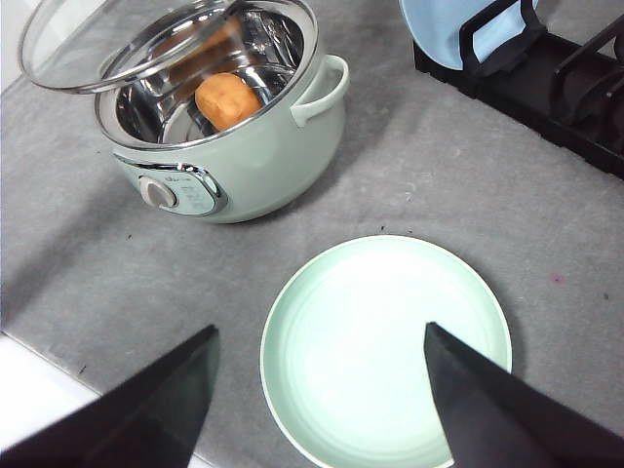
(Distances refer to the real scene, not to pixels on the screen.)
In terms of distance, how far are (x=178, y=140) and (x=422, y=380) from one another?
37.1cm

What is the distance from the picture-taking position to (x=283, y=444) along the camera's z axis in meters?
0.36

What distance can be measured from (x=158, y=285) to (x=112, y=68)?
24.2cm

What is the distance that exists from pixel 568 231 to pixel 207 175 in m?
0.33

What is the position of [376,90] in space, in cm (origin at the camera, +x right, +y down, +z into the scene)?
(7.0, -17.9, 55.4)

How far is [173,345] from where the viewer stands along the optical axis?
433mm

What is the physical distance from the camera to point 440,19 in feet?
1.60

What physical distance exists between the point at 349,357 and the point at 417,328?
0.06 m

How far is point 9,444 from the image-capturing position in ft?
1.38

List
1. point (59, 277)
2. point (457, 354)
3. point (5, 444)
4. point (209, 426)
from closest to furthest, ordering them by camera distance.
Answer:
point (457, 354) → point (209, 426) → point (5, 444) → point (59, 277)

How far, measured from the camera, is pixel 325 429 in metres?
0.35

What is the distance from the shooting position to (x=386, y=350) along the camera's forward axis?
1.215ft

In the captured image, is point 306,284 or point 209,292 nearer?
point 306,284

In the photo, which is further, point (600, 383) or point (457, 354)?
point (600, 383)

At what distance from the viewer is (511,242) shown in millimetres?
402

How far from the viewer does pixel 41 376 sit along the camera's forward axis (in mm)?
452

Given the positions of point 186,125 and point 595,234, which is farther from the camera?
point 186,125

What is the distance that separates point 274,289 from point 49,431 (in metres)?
0.36

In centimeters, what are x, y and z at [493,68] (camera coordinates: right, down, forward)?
(19.4, -18.4, 49.6)

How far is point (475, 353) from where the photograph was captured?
10.7cm

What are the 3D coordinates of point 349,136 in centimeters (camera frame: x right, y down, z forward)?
(3.4, -11.5, 52.4)

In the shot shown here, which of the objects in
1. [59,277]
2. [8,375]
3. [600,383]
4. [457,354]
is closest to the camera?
[457,354]

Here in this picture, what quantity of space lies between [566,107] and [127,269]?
0.49m
